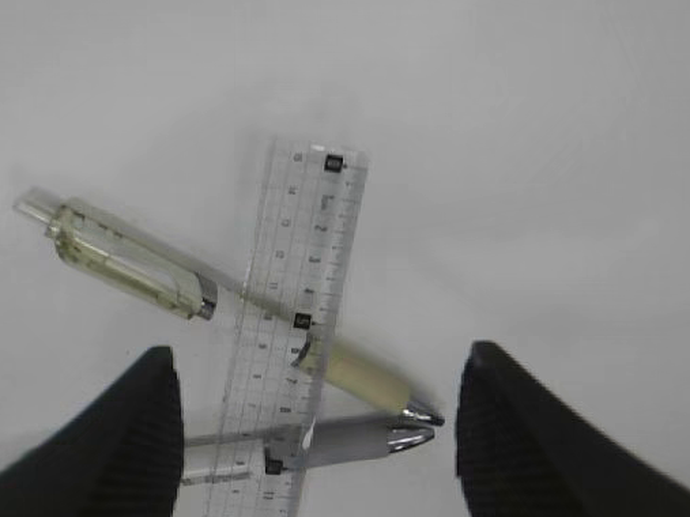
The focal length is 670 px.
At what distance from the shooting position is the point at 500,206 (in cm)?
21.3

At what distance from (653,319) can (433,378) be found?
77 millimetres

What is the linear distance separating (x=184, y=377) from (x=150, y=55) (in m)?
0.101

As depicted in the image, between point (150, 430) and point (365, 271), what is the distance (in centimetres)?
12.3

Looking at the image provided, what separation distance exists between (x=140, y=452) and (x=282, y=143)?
122 mm

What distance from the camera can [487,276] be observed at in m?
0.219

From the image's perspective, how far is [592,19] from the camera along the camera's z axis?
0.657ft

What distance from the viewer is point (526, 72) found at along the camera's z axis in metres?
0.202

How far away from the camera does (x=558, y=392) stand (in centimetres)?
23.5

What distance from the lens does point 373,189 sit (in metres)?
0.207

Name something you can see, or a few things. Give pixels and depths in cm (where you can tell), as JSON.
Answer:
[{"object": "grey pen", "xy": [350, 440], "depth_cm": 22.2}, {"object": "yellowish pen", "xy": [123, 257], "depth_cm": 19.5}, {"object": "clear ruler", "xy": [309, 237]}]

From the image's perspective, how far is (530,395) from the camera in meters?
0.098

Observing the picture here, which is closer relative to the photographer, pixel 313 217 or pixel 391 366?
pixel 313 217

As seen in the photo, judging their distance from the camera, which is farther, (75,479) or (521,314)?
(521,314)

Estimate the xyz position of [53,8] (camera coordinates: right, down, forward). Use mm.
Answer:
(-81, -70, 182)

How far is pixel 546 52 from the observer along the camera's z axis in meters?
0.201

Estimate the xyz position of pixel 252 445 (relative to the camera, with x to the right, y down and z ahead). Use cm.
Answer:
(-3.0, 6.0, 21.8)

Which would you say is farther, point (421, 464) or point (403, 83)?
point (421, 464)
